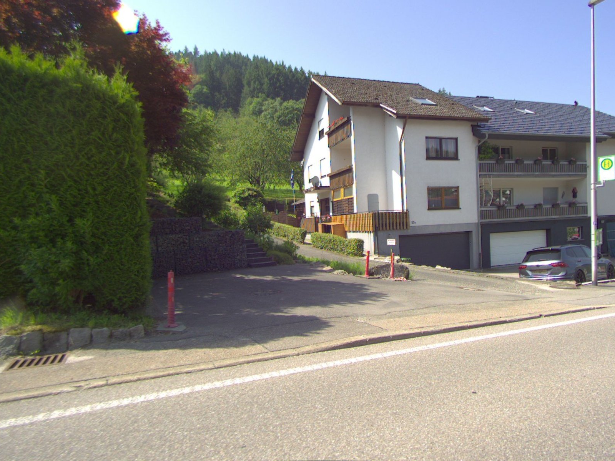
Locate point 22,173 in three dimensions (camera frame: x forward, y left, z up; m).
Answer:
(5.16, 3.74, 0.73)

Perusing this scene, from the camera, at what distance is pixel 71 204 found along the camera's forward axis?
5442 mm

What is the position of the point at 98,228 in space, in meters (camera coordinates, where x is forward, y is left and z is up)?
(5.61, 3.02, 0.02)

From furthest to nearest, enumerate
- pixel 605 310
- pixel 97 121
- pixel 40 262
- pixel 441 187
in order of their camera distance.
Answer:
pixel 441 187 → pixel 605 310 → pixel 97 121 → pixel 40 262

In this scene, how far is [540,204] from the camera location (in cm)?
2387

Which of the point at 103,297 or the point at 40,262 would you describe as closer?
the point at 40,262

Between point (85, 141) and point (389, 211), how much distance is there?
55.5ft

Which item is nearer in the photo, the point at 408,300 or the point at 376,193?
the point at 408,300

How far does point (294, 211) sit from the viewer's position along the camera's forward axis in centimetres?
4221

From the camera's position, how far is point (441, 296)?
8039mm

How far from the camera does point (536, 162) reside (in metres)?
23.6

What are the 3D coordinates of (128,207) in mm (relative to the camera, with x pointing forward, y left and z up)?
(5793, 2673, 334)

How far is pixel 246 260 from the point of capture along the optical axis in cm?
1360

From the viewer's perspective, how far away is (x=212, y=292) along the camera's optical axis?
8295 millimetres

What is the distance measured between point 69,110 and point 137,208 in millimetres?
1553

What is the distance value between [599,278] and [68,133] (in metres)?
14.8

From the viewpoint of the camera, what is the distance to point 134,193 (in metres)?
5.81

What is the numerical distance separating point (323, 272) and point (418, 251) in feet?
38.4

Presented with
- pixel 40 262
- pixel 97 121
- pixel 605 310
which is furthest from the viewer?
pixel 605 310

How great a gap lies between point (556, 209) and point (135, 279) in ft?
87.1

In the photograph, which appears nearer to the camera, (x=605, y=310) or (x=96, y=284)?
(x=96, y=284)

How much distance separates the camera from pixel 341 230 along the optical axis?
78.8 feet

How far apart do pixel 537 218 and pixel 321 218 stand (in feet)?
46.2
